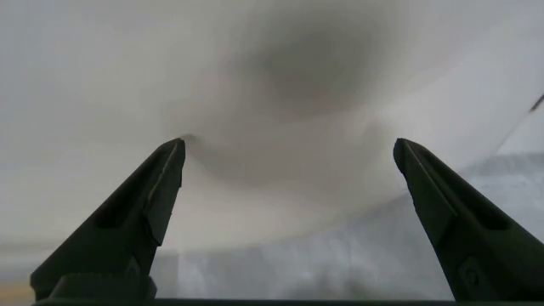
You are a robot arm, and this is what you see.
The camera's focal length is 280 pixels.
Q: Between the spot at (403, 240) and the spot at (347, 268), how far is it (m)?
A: Looks like 0.146 m.
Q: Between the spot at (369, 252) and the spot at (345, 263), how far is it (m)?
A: Looks like 0.064 m.
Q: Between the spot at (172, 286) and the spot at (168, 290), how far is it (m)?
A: Looks like 0.018 m.
